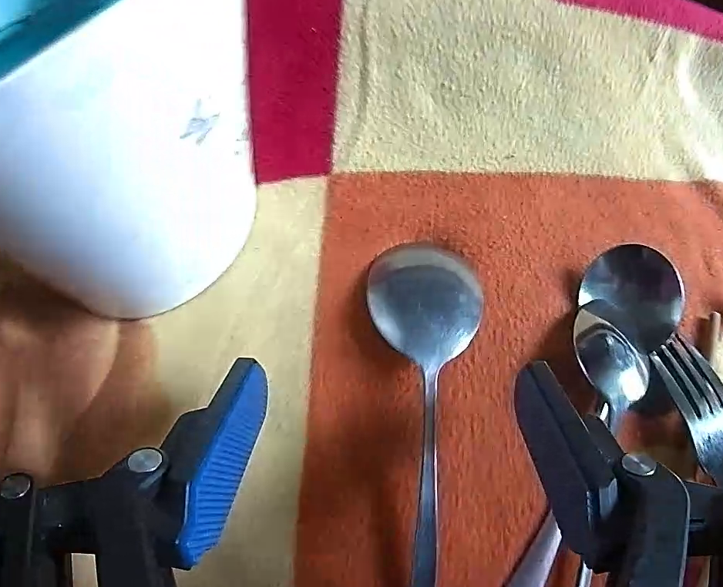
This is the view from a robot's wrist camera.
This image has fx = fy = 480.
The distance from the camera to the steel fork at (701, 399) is 5.1 inches.
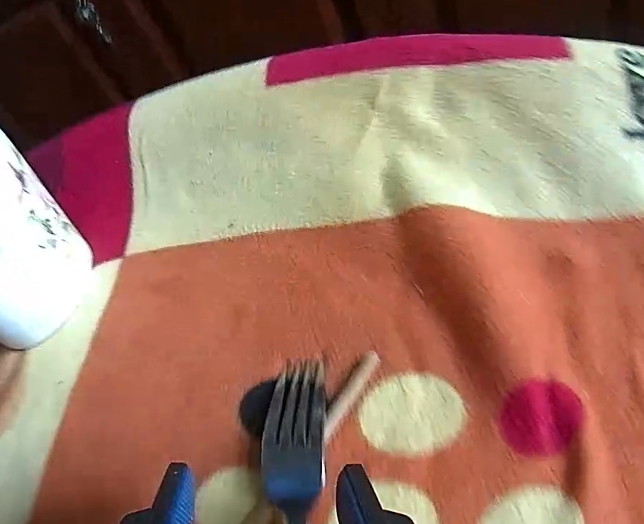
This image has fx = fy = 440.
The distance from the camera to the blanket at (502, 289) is 6.7 inches.
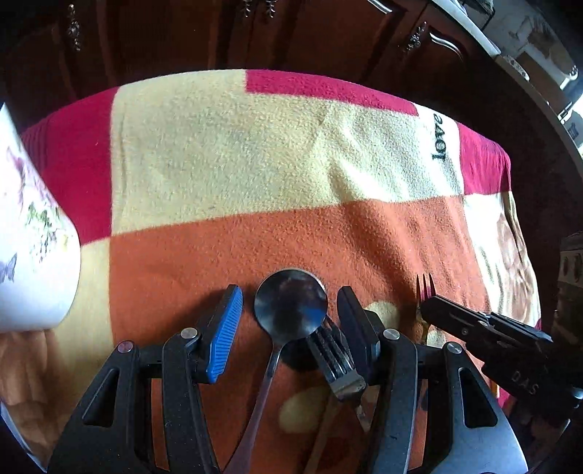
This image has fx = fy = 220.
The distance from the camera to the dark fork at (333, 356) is 4.5 inches.
